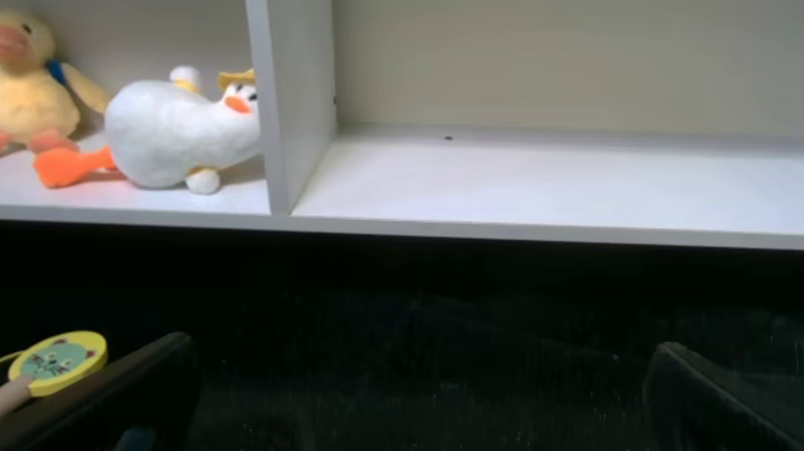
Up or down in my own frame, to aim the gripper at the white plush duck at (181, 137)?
Down.
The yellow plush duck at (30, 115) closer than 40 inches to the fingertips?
Yes.
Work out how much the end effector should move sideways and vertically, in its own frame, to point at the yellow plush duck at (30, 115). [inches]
Left: 12.8 inches; down: 1.8 inches.
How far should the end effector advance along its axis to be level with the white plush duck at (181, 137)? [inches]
9.0 inches.
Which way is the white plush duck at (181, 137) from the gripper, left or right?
Left.
